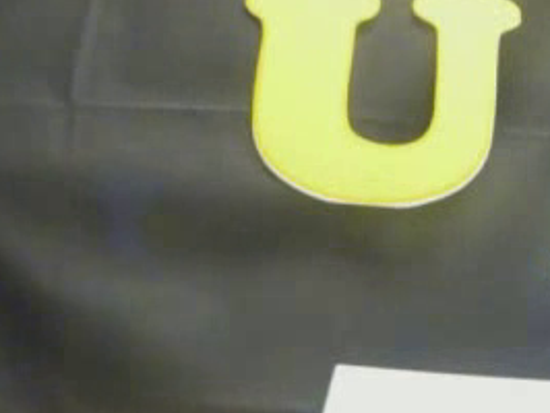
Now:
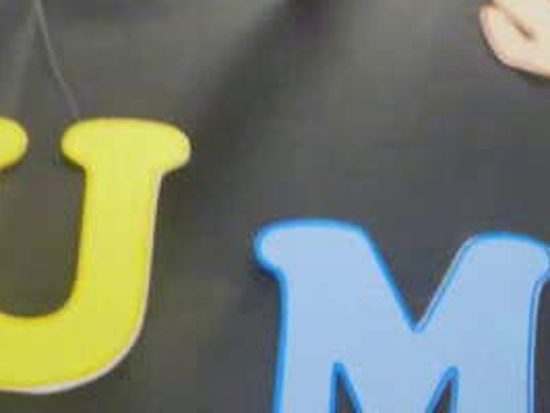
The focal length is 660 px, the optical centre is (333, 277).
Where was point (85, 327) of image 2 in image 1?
[441, 153]
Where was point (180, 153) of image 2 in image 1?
[514, 19]
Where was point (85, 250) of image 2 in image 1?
[440, 92]
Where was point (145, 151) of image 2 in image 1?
[485, 15]
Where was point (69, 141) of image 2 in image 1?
[418, 4]
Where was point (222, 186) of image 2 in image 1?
[538, 50]
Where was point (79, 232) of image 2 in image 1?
[434, 77]
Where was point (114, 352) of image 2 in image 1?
[466, 174]
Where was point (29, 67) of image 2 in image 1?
out of view
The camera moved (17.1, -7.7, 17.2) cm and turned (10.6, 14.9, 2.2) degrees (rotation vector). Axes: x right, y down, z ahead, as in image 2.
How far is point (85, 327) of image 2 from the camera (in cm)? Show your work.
Same point in image 1: (441, 153)
Lens distortion: too large to triangulate
Estimated depth ≈ 64.7 cm
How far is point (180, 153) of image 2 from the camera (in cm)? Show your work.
Same point in image 1: (514, 19)
Lens distortion: too large to triangulate
Estimated depth ≈ 70.5 cm
